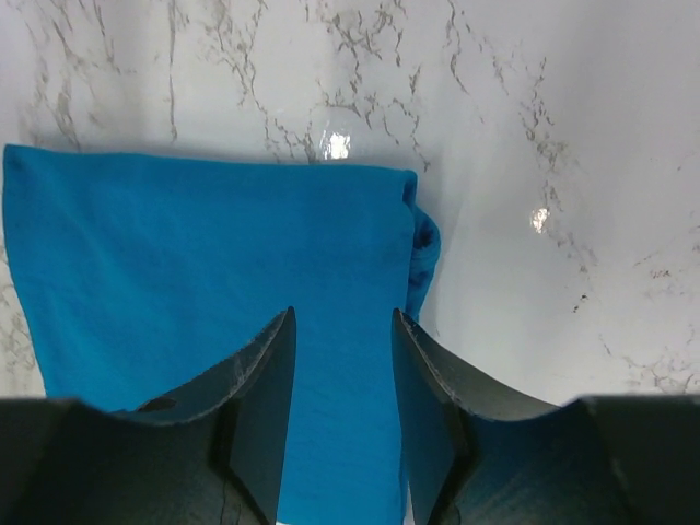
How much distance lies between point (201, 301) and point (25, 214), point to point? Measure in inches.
4.5
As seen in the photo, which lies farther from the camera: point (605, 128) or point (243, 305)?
point (243, 305)
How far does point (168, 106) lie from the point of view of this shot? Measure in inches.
8.2
